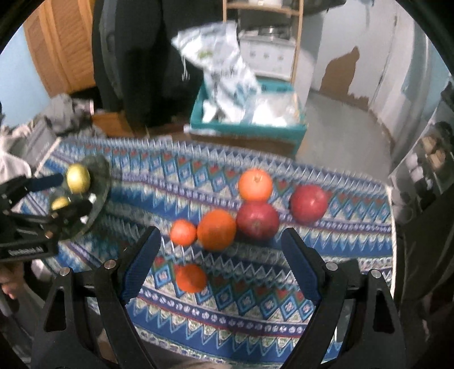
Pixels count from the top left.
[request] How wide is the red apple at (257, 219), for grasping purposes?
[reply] 6.7 cm
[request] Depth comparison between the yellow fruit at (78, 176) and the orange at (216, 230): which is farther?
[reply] the yellow fruit
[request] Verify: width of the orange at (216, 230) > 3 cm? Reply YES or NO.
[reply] YES
